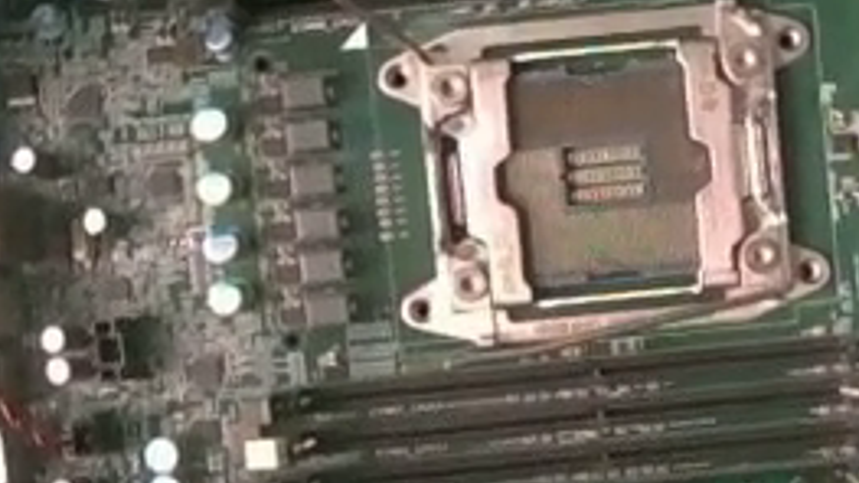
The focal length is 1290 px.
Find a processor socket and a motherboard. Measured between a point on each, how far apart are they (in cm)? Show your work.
Processor socket: pixel (605, 158), depth ~ 31.1 cm
Motherboard: pixel (592, 272), depth ~ 31.3 cm
Offset in the image plane ~ 2.8 cm
Depth offset = 31.3 - 31.1 = 0.2 cm
Straight-line distance = sqrt(offset in the image plane**2 + depth offset**2) = sqrt(2.8**2 + 0.2**2) = 2.8 cm
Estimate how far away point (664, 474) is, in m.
0.315
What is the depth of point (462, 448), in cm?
31.6
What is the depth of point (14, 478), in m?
0.306
